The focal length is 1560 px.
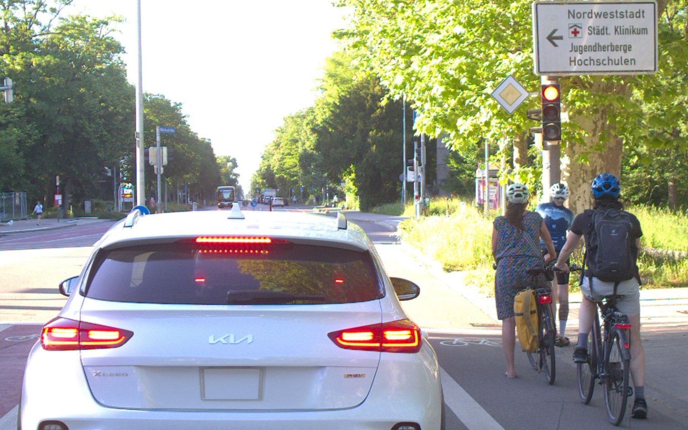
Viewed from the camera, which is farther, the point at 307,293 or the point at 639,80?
the point at 639,80

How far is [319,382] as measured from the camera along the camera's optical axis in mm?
6129

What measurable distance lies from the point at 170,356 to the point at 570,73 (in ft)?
55.1

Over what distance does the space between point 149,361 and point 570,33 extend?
16951 millimetres

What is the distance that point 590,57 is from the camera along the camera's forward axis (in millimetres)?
22286

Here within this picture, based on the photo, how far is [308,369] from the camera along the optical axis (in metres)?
6.08

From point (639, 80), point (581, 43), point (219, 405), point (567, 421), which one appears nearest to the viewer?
point (219, 405)

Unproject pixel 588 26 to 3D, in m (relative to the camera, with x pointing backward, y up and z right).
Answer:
(-22.29, 2.66, 3.48)

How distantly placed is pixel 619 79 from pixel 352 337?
19434 millimetres

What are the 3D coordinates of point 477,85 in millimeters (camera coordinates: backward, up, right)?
(-24520, 2017, 2091)

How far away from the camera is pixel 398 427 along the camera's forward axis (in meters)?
6.16

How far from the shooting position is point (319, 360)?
6.14 meters

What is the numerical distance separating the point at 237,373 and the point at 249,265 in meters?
0.52

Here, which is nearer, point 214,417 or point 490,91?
point 214,417

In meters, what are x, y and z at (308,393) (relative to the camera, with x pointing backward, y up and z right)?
(-6.04, -0.69, -0.14)

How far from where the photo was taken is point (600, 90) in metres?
24.1

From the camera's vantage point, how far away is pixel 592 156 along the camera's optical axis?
25883mm

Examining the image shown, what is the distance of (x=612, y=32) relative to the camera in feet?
73.3

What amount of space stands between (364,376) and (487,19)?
1819 cm

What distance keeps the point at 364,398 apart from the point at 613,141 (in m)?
20.2

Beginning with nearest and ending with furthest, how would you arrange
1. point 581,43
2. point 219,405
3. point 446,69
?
point 219,405, point 581,43, point 446,69

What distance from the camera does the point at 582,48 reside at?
2225 cm
